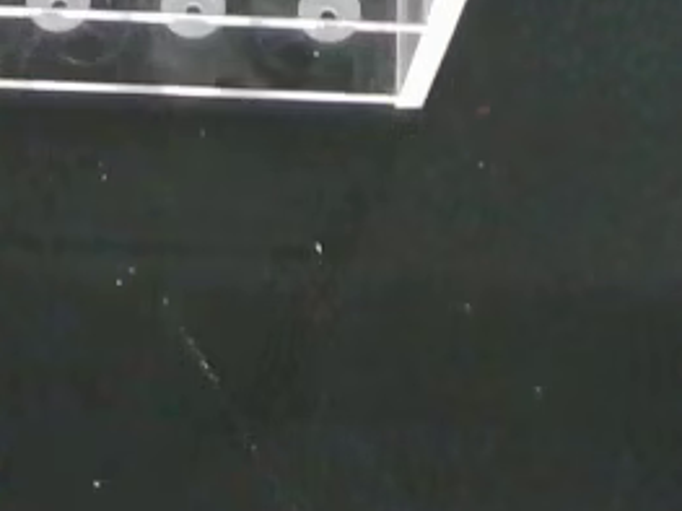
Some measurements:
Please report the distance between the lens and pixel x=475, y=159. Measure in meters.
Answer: Looking through the camera, pixel x=475, y=159 is about 0.279 m away.
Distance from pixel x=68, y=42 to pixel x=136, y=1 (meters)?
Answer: The actual distance between pixel x=136, y=1 and pixel x=68, y=42 is close to 0.014 m.
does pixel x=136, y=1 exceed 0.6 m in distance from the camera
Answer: no
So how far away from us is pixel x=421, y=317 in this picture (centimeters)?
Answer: From the lens, pixel x=421, y=317 is about 27.1 cm away.
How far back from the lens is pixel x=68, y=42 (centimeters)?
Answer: Relative to the camera, pixel x=68, y=42 sits at a depth of 27.5 cm.
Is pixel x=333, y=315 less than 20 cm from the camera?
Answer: no
